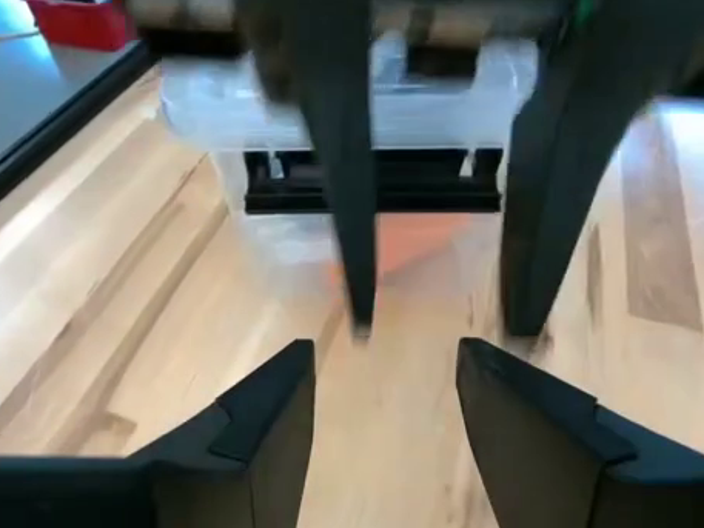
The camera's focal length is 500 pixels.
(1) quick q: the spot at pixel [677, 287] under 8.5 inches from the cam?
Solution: Nope
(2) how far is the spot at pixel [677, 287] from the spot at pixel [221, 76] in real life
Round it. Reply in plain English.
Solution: The distance of the spot at pixel [221, 76] from the spot at pixel [677, 287] is about 13 inches.
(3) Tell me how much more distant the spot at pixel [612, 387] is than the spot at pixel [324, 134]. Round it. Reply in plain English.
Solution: Depth-wise, the spot at pixel [612, 387] exceeds the spot at pixel [324, 134] by 7 inches.
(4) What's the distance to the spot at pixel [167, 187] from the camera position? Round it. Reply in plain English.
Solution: Along the camera's viewing axis, the spot at pixel [167, 187] is 17 inches out.
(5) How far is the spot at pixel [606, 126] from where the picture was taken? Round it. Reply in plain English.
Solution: From the viewpoint of this photo, the spot at pixel [606, 126] is 4 inches away.
